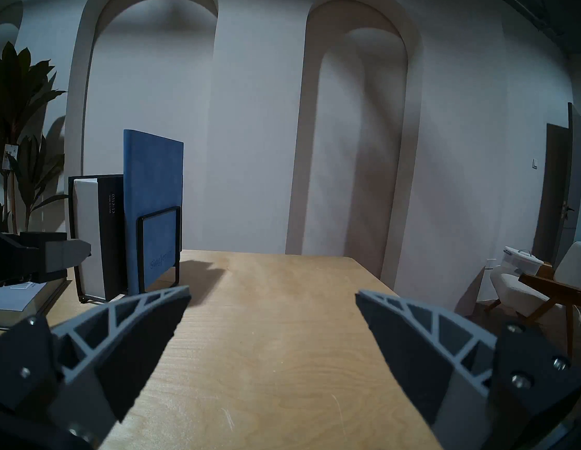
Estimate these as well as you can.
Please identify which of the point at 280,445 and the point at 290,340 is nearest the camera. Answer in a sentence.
The nearer one is the point at 280,445.
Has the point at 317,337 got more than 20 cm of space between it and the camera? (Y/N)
Y
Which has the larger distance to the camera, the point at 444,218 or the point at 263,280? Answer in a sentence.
The point at 444,218 is farther.
